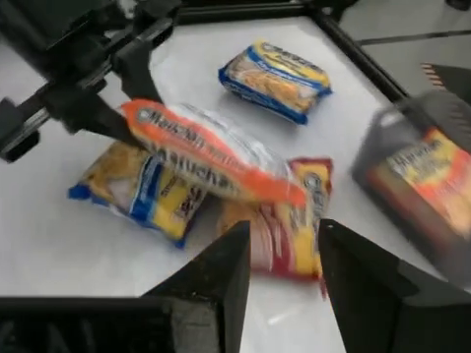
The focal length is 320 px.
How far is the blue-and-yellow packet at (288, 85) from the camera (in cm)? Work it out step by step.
Physical span ≈ 12.3 cm
Opposite edges: (233, 60), (319, 99)
Span in the image = √((319 − 233)² + (99 − 60)²) = 94 px
Depth = focal length × physical span ÷ span in the image = 320 × 12.3 ÷ 94 = 41.9 cm
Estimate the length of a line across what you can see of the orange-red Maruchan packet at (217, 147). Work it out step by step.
Physical span ≈ 4.6 cm
Opposite edges: (199, 184), (228, 126)
Span in the image = √((228 − 199)² + (184 − 126)²) = 65 px
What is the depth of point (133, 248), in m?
0.278
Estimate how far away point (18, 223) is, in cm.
27.1
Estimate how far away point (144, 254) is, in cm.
27.7
